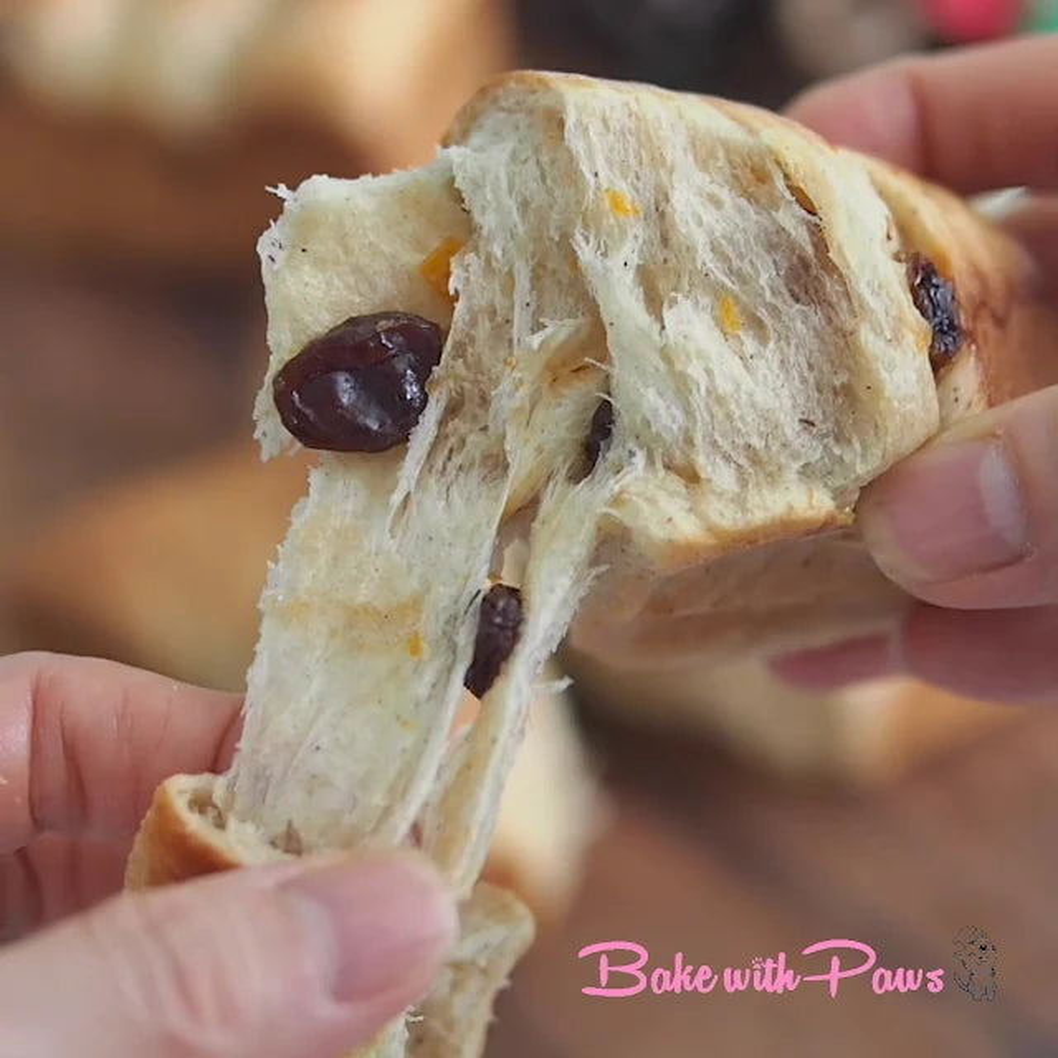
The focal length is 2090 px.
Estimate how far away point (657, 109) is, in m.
0.209
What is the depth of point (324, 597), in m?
0.208
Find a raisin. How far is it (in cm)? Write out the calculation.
Position in the image: (359, 382)
Endpoints: (286, 427), (442, 333)
Apparent size = sqrt((442 - 286)**2 + (427 - 333)**2) = 182 px
Actual size ~ 1.8 cm
Depth = focal length * actual size / apparent size = 2090 * 1.8 / 182 = 20.7 cm
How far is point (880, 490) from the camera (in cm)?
22.7
